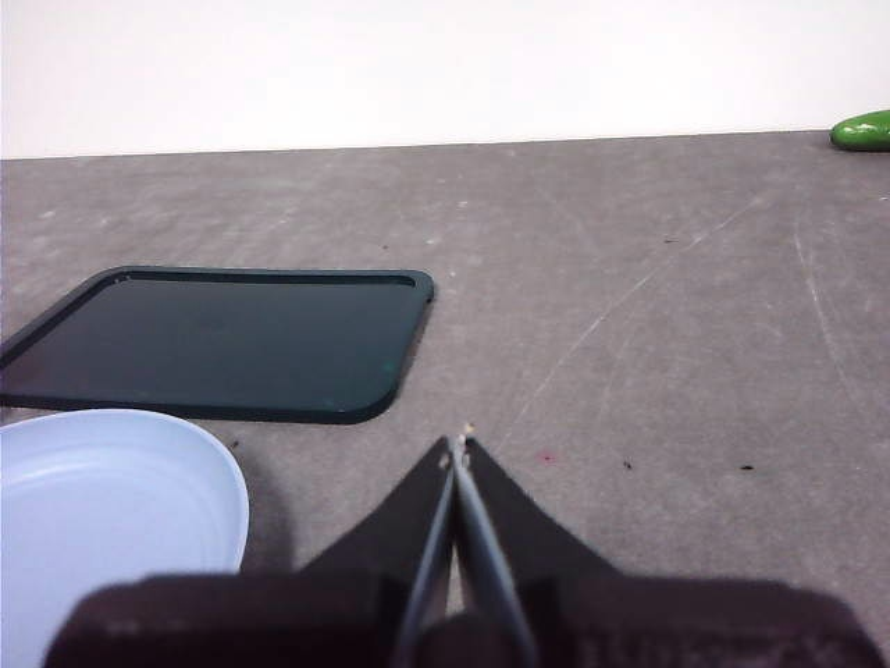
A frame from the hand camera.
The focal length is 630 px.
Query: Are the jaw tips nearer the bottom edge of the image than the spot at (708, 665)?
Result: No.
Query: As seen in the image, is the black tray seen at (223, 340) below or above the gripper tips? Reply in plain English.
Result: In the image, the black tray seen at (223, 340) is above the gripper tips.
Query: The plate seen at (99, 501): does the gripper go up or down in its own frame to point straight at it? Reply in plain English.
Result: In gripper coordinates, pointing straight at the plate seen at (99, 501) requires the gripper to move down.
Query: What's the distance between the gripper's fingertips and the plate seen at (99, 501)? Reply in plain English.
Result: Around 25.3 centimeters, I'd say.
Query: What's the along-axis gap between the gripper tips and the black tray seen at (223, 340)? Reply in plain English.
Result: Roughly 26.6 centimeters ahead of the tips.
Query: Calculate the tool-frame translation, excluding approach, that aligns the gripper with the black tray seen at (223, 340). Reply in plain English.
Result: Move the gripper 14.8 centimeters to the left and 7.7 centimeters down.
